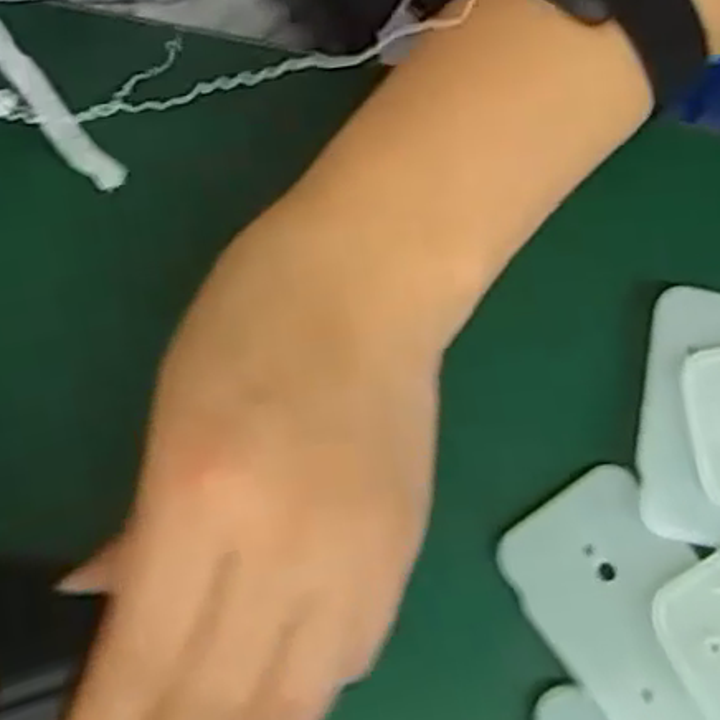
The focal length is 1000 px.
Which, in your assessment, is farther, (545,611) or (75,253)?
(75,253)

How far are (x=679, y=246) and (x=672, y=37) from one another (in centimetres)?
6.2

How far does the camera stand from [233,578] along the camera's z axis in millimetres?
209

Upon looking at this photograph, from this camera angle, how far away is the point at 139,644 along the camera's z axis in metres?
0.213

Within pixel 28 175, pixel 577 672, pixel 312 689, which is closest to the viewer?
pixel 312 689

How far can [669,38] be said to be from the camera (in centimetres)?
24.5

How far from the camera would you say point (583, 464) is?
274 millimetres

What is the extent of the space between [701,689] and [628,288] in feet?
0.345

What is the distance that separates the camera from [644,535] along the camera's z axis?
0.264 meters

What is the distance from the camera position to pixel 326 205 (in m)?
0.235

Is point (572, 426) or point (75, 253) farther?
point (75, 253)

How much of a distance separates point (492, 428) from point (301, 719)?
95 millimetres

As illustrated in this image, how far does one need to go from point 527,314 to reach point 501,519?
5.7cm

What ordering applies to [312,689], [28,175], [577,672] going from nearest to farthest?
[312,689] < [577,672] < [28,175]

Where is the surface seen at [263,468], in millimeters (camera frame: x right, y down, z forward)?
(-19, 21, 205)

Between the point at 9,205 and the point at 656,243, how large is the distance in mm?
197

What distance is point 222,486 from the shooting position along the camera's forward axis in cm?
20.5

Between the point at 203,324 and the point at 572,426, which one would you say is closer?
the point at 203,324

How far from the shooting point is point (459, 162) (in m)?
0.228

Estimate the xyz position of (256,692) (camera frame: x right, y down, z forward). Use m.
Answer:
(-0.021, 0.068, 0.216)

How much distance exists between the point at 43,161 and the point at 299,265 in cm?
12.8

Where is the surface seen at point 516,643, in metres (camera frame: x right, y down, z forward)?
(0.041, 0.073, 0.267)

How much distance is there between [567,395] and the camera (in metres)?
0.277
